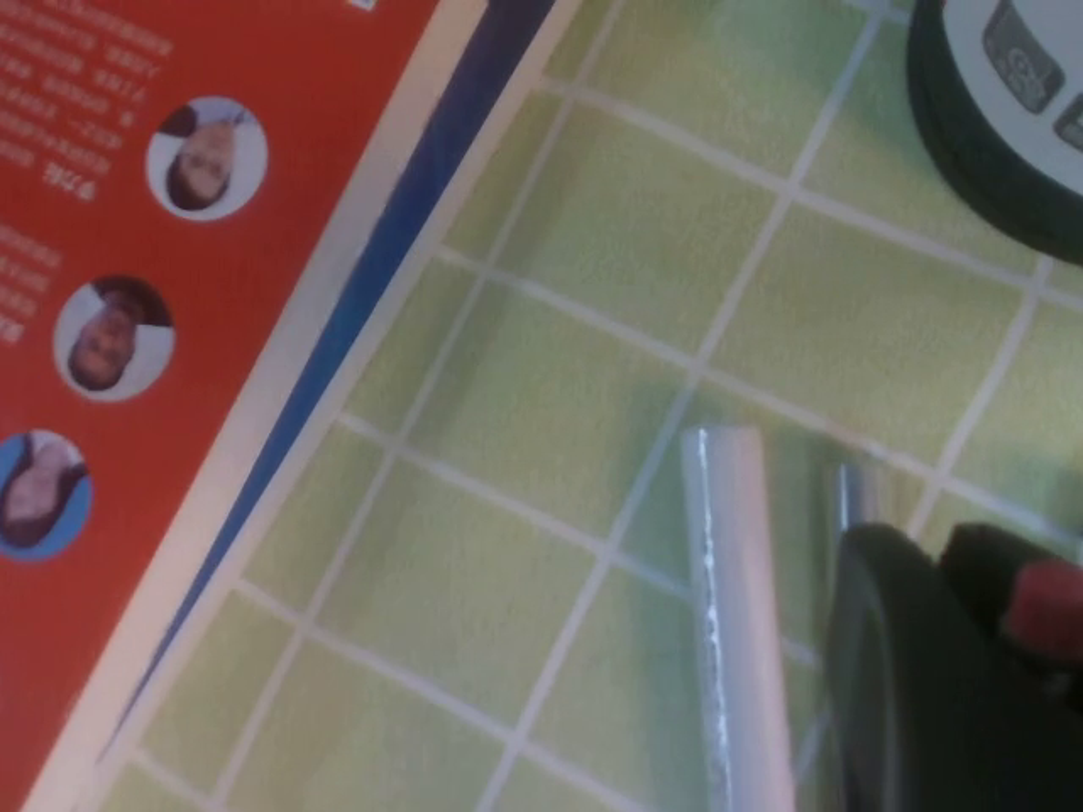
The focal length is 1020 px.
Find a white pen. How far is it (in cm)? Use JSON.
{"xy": [731, 596], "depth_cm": 18.2}
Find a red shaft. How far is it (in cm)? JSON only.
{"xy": [1050, 603], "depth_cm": 9.1}
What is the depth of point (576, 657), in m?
0.197
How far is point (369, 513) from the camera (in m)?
0.207
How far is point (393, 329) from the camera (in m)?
0.211
